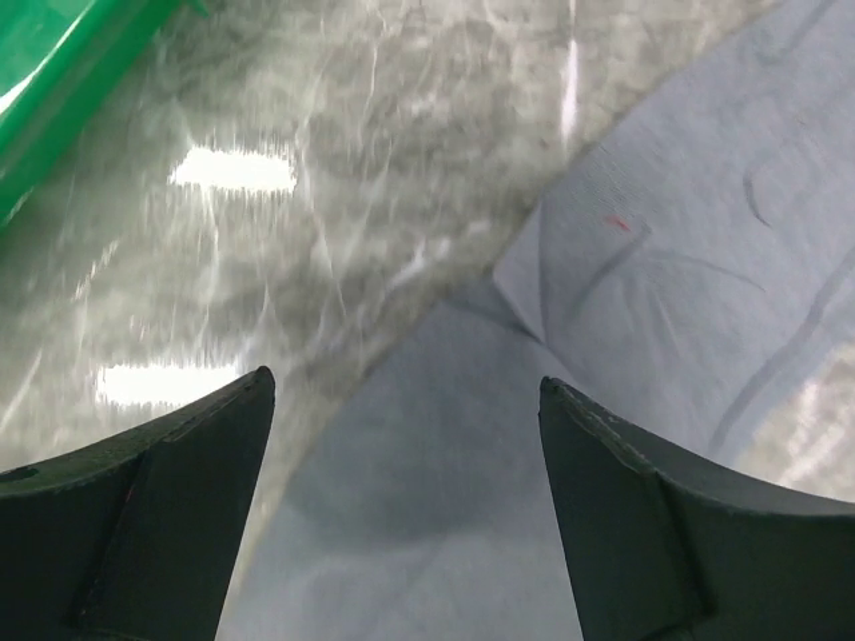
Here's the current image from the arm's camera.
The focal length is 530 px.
In the frame, the grey cloth at (675, 279) relative to the green tray at (67, 50) is on the right.
Along the camera's depth axis, the green tray at (67, 50) relative to the grey cloth at (675, 279) is closer.
The way the grey cloth at (675, 279) must go, vertically in the frame, to land at the green tray at (67, 50) is up.
